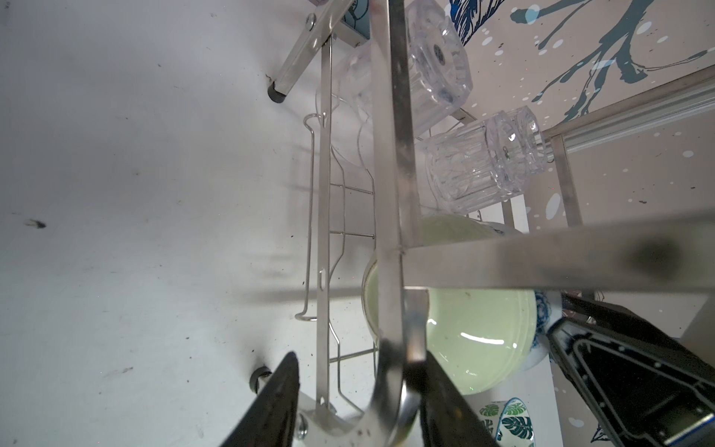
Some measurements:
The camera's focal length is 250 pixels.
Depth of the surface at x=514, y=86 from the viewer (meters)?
Around 0.493 m.
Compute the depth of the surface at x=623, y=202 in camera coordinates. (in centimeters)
It's roughly 55.9 cm from the lens.
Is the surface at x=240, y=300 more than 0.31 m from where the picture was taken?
no
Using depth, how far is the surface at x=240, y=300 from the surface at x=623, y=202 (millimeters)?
Just about 780 mm.
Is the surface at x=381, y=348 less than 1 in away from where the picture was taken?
no
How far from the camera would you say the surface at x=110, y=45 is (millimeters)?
I'd say 165 mm.
